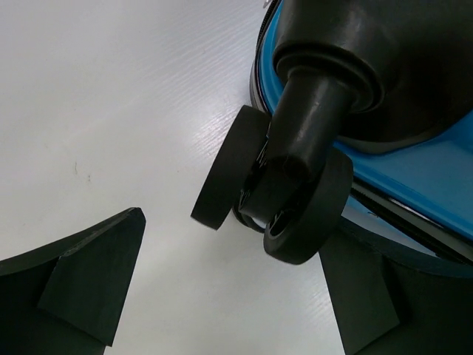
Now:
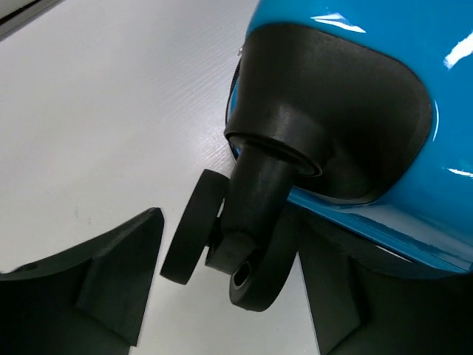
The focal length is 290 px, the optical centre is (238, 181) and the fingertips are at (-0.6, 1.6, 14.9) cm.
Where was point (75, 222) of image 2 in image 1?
[74, 179]
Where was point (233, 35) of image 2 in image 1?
out of view
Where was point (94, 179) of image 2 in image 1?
[95, 135]
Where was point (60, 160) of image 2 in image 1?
[60, 113]
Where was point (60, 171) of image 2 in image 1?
[60, 124]
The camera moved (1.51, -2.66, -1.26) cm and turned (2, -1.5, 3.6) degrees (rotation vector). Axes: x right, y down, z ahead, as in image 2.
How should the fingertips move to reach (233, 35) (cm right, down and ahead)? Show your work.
In image 1: out of view, so can't triangulate
Depth by eye ≈ 33.1 cm
Right of the camera ≈ -0.5 cm
Down from the camera ≈ -16.8 cm
From the fingertips = (right, down, depth) - fingertips = (-0.5, -16.8, 33.1) - (-0.6, 1.6, 14.9) = (0.1, -18.4, 18.2) cm
If I closed now, would that point be between the fingertips? no
